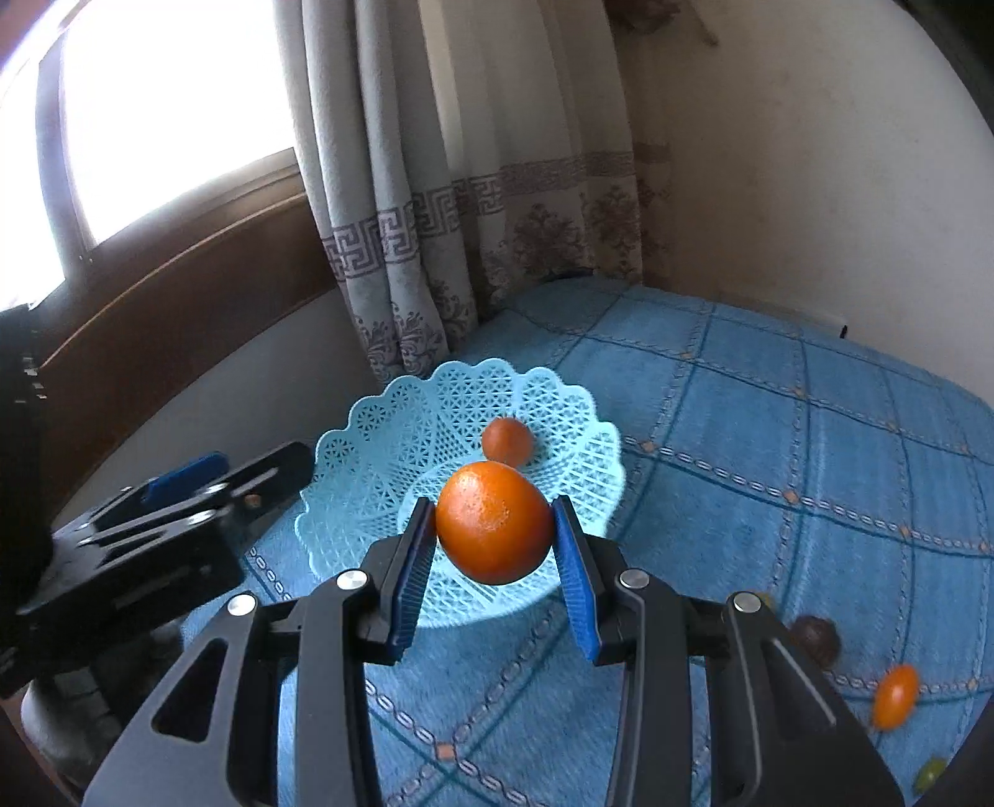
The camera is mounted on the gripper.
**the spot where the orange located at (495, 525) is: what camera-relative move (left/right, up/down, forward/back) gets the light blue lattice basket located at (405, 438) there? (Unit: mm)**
right 74 mm, down 8 mm, back 212 mm

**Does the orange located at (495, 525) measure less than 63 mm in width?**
yes

